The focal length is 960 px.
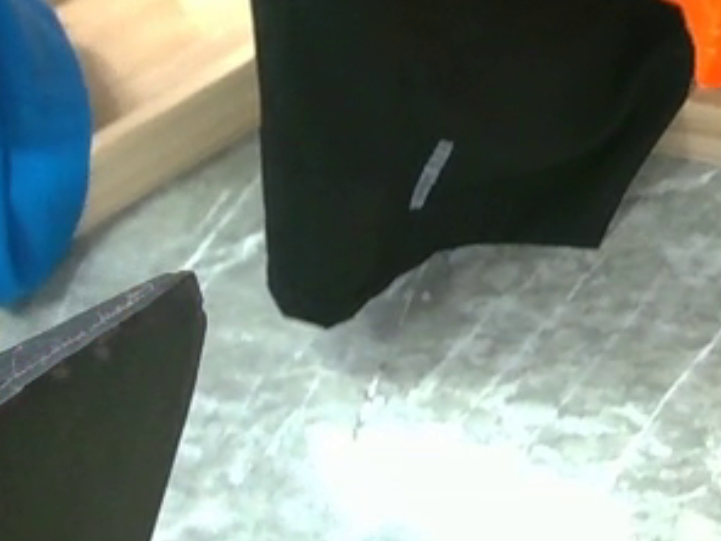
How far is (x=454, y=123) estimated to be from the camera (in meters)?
0.42

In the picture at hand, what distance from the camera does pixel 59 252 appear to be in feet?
1.98

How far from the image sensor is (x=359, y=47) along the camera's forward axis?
0.36 metres

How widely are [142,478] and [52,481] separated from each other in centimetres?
2.6

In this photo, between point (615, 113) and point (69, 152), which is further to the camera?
point (69, 152)

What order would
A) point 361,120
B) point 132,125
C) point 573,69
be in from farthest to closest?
point 132,125 > point 573,69 > point 361,120

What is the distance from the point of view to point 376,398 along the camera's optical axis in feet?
1.68

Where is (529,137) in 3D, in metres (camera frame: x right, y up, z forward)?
(0.081, 0.064, 0.451)

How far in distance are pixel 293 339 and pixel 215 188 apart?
0.419ft

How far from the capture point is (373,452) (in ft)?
1.64

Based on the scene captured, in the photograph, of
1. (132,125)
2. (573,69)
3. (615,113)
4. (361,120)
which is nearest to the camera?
(361,120)

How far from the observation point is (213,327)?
1.868ft

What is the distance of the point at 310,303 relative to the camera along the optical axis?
48.2 centimetres

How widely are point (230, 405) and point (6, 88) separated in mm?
233

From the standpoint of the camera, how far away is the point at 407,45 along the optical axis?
0.38 metres

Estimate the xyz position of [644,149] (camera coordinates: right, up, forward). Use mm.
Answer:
(148, 63, 482)

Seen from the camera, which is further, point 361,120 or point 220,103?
point 220,103

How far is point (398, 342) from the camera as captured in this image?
1.714 ft

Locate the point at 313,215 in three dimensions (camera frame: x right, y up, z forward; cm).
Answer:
(-2.0, 2.5, 43.5)

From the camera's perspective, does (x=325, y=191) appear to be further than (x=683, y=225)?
No

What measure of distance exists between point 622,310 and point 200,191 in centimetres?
28.1

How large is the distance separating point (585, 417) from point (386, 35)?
21.5 cm

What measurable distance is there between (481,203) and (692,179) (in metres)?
0.12
